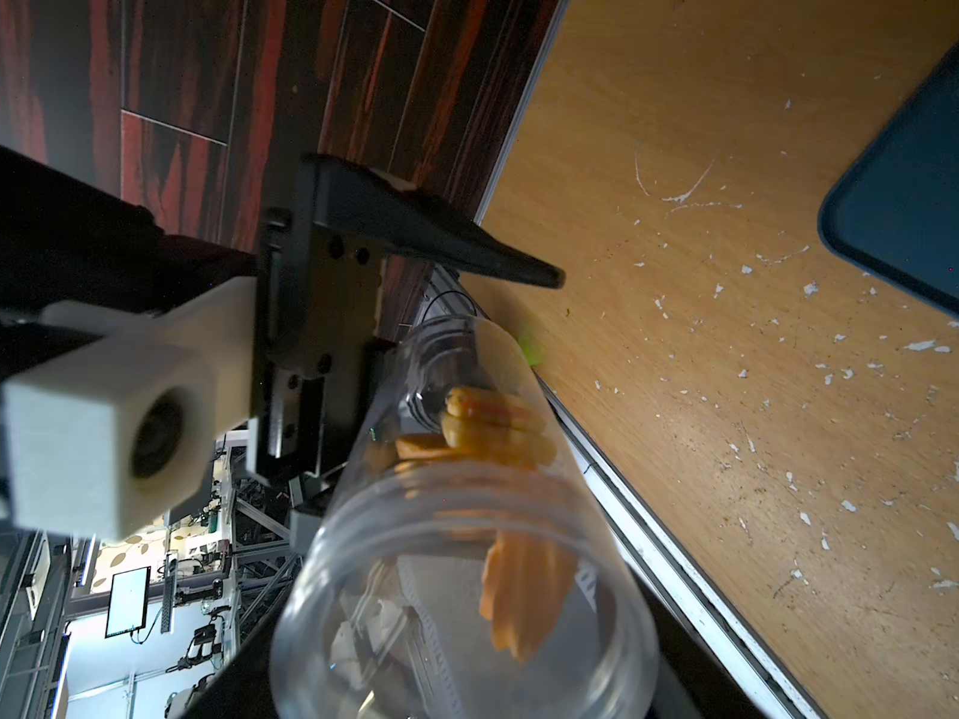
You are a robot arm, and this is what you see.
Input: Along the tool's pointing axis, how far past the tip is the dark blue rectangular plastic tray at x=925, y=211 (cm)?
Output: 22.1 centimeters
Input: In the gripper's own frame, what's the up/down move from the current aim to the dark blue rectangular plastic tray (cm)?
Output: 4.9 centimeters up
Input: To center the gripper on the dark blue rectangular plastic tray, go left or right?
Output: Right
